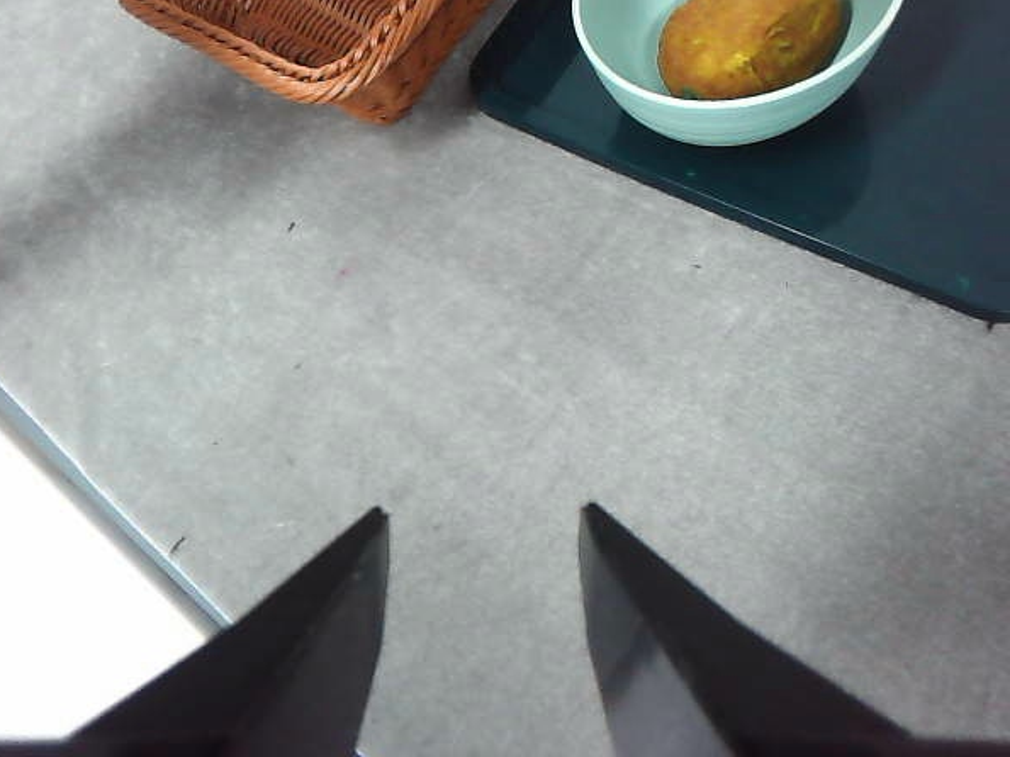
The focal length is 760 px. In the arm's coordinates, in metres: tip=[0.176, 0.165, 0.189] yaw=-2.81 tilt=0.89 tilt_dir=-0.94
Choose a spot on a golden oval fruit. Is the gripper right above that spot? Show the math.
Golden oval fruit: at (752, 24)
Spot straight below the gripper: (643, 641)
Gap right in the picture ≈ 0.069 m
Gap up in the picture ≈ 0.209 m
Picture right, in the arm's axes = (cos(yaw), sin(yaw)) = (cos(-2.81), sin(-2.81)) = (-0.946, -0.326)
Picture up, in the arm's axes = (-sin(yaw), cos(yaw)) = (0.326, -0.946)
Move = gap right × picture right + gap up × picture up = 0.069 × (-0.946, -0.326) + 0.209 × (0.326, -0.946) = (0.003, -0.220) m
Goal = tip + move = (0.176, 0.165) + (0.003, -0.220) = (0.179, -0.055) m
Distance to move = √(0.003² + (-0.220)²) = 0.220 m
Lined up (within 0.02 m)? 0.220 ≥ 0.02, so no
